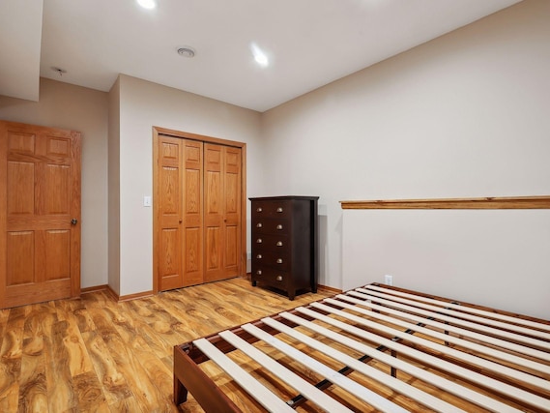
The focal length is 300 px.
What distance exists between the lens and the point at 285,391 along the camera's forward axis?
1.52m

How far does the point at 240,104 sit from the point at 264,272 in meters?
2.19

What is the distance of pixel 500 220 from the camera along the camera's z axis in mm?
1895

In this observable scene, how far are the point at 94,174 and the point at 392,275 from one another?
10.9ft

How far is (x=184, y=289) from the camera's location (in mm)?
3492

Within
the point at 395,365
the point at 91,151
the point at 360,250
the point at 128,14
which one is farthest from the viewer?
the point at 91,151

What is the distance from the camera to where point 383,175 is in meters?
2.77

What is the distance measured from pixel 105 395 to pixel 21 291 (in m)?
2.17

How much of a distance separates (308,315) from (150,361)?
101cm

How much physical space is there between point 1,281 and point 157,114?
2.17 metres

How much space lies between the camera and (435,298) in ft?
7.05

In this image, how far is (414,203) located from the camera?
2.35m

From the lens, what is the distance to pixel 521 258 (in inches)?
71.0

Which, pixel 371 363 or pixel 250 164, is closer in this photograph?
pixel 371 363

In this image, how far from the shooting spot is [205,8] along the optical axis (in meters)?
2.09

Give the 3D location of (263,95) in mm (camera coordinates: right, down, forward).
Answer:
(-135, -1350, 3642)

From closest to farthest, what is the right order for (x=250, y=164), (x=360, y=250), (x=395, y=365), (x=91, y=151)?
(x=395, y=365)
(x=360, y=250)
(x=91, y=151)
(x=250, y=164)

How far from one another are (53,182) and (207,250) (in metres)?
1.74

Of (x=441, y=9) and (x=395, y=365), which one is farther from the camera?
(x=441, y=9)

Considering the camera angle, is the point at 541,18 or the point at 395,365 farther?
the point at 541,18

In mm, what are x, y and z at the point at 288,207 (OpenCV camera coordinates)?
(145, 10, 3104)

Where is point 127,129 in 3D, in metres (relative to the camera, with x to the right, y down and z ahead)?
(-1.51, -0.79, 3.12)

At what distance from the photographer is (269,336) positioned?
1.52m
